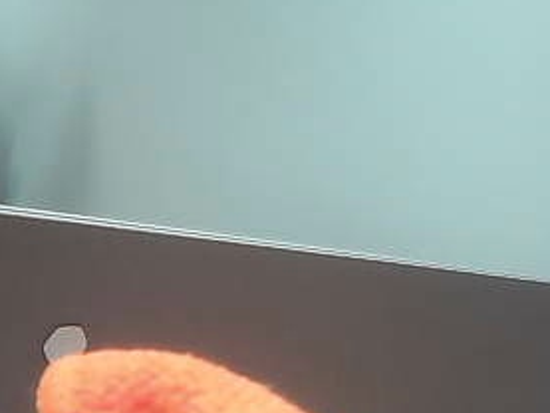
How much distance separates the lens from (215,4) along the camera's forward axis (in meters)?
2.536

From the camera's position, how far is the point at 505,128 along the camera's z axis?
1.663 meters

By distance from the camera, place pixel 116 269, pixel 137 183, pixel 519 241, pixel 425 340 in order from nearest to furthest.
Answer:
pixel 116 269 < pixel 425 340 < pixel 519 241 < pixel 137 183

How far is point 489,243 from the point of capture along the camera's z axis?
166.7cm

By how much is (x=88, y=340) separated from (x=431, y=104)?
1.275 meters

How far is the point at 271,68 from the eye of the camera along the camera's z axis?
228.3 centimetres

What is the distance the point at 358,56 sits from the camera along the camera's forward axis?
201.7cm

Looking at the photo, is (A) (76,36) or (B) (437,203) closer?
(B) (437,203)

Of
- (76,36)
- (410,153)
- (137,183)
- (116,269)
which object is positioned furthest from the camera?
(76,36)

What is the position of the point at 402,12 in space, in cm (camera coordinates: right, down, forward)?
(27.5, -41.9, 192.1)

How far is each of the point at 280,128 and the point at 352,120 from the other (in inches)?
10.32

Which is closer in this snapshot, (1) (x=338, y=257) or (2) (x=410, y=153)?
(1) (x=338, y=257)

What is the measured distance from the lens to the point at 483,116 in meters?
1.710

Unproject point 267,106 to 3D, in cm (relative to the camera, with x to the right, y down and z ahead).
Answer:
(-2.0, -25.5, 227.2)

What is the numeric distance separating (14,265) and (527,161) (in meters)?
1.190

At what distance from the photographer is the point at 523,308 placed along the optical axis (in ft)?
3.109

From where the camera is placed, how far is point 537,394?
3.314ft

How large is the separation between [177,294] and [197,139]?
1.842m

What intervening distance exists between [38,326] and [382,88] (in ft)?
4.608

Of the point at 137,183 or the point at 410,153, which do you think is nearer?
the point at 410,153

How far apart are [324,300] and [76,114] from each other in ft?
8.323

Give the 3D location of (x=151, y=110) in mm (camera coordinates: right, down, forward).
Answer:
(-376, -295, 2745)

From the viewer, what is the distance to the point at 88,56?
10.310ft
